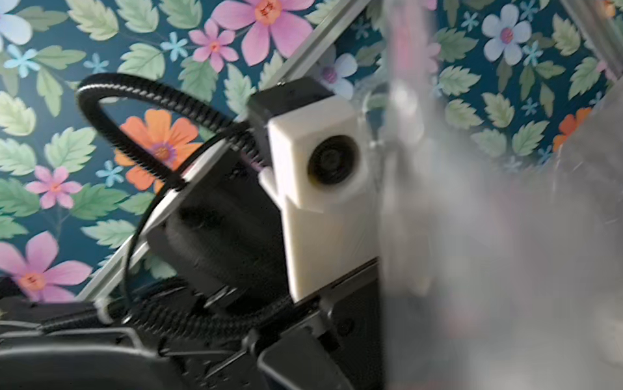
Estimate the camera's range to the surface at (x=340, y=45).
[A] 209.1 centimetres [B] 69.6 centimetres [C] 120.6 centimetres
B

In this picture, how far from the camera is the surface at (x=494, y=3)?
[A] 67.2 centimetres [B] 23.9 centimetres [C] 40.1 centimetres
A

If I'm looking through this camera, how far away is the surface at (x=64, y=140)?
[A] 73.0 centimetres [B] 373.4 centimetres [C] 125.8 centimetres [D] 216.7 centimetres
A

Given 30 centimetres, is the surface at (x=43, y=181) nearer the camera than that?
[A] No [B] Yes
A

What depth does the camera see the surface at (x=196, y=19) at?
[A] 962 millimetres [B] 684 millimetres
B

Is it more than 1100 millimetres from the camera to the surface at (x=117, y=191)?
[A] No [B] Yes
A

